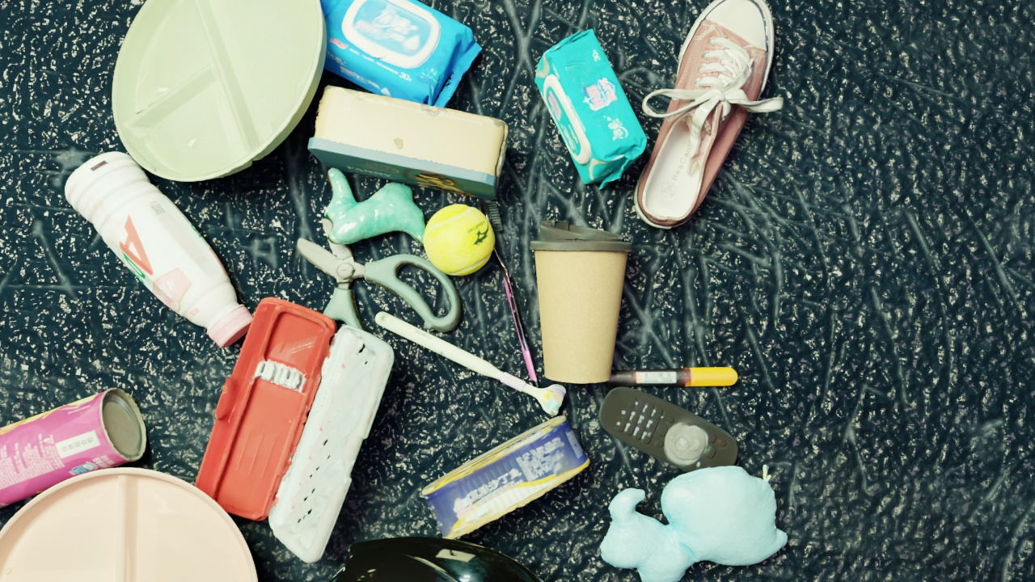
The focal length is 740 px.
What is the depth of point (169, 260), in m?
0.64
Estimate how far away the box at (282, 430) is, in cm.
66.2
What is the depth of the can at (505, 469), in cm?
66.6
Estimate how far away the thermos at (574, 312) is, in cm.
67.4
